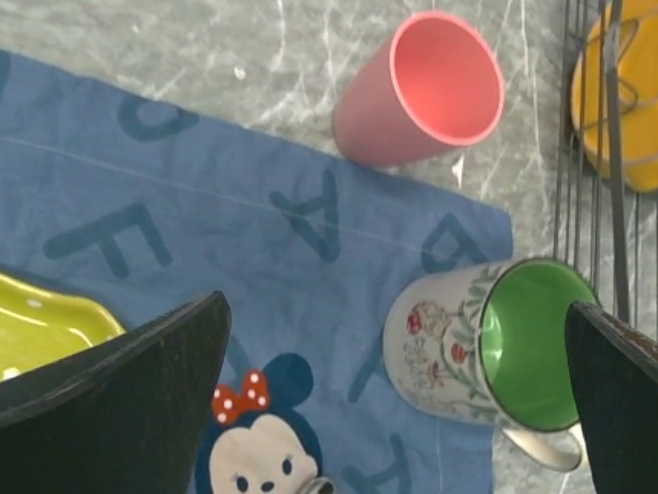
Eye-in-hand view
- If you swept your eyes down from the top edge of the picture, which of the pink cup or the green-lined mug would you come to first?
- The pink cup
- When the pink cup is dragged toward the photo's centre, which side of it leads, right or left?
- Left
